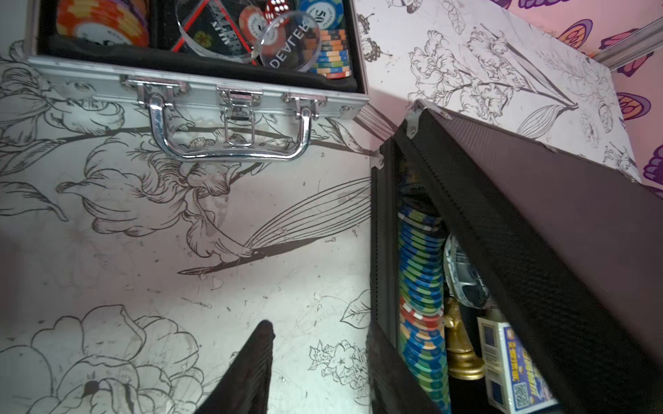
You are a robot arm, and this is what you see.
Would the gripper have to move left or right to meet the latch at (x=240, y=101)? left
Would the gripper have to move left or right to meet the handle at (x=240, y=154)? left
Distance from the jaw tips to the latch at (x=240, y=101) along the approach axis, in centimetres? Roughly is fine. 11 cm
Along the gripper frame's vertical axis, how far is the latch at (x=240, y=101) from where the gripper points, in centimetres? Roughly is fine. 7 cm up
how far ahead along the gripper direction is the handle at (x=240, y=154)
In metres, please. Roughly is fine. 0.10 m
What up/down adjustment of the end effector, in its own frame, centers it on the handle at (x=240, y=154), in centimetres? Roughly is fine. 4 cm up
